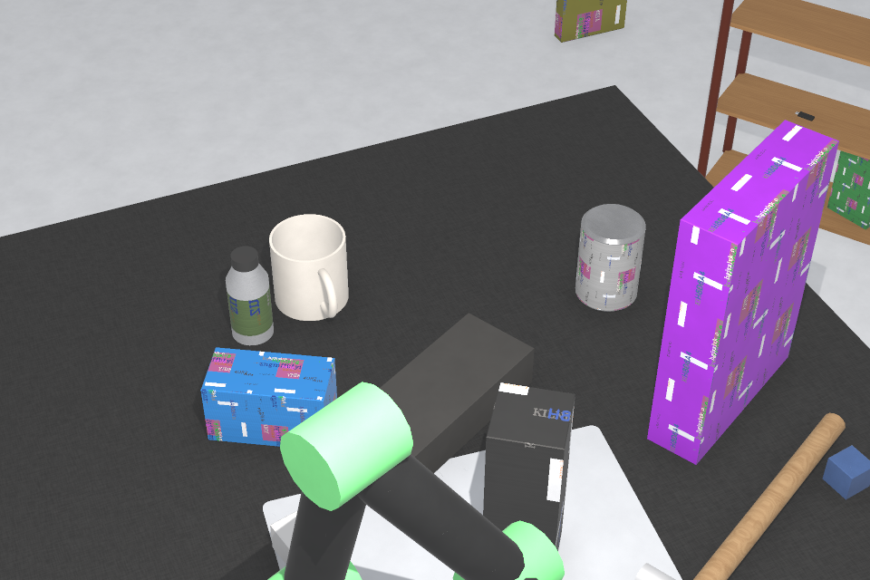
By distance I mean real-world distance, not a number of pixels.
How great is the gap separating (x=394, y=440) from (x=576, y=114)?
3.547 ft

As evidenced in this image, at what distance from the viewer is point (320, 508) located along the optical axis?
1.002 meters

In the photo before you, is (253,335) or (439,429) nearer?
(439,429)

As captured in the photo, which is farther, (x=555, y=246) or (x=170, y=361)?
(x=555, y=246)

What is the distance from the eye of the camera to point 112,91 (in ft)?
10.600

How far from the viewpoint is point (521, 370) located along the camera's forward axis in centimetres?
152.2

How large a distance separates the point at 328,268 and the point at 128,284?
266mm

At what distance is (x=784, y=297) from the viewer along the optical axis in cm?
147.2

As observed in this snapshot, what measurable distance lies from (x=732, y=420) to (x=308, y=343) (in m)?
0.485

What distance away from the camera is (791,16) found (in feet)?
8.888

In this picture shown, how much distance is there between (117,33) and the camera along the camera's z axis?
11.235ft

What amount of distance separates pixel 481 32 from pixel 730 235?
223.9cm

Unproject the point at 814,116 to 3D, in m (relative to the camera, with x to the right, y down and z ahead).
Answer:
(0.760, -0.348, 2.790)

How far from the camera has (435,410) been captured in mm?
1451

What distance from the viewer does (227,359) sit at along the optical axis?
1.476 m

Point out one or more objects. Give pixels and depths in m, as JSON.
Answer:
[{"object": "box", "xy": [264, 393], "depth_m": 1.438}, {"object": "mug", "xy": [310, 279], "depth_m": 1.593}]

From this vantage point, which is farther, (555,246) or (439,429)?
(555,246)

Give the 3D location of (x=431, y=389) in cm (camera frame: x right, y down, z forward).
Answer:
(-0.3, 10.5, 147.5)
